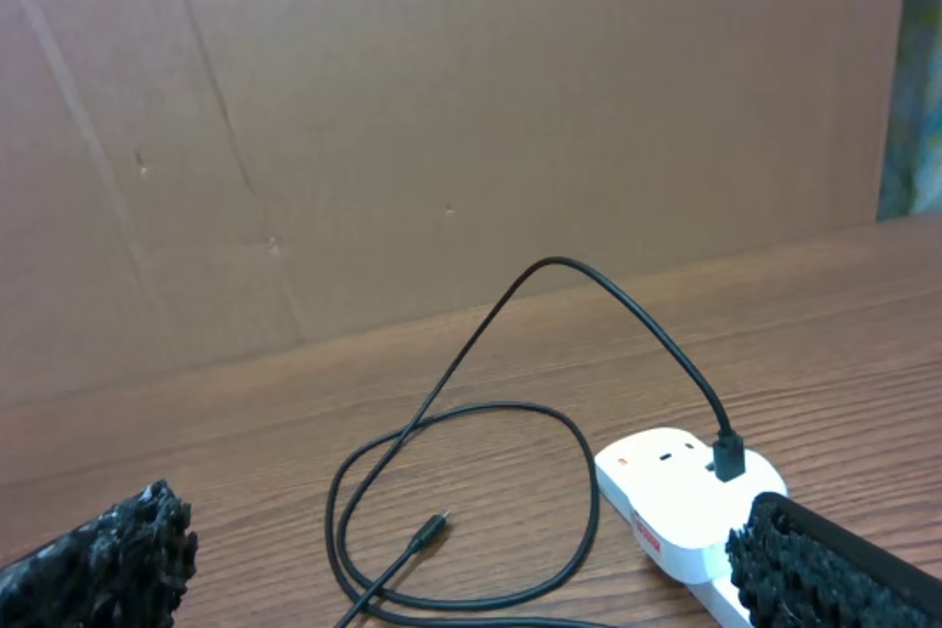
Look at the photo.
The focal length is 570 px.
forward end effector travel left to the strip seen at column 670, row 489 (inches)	5.5
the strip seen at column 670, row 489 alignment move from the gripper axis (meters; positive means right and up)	(0.094, -0.119)
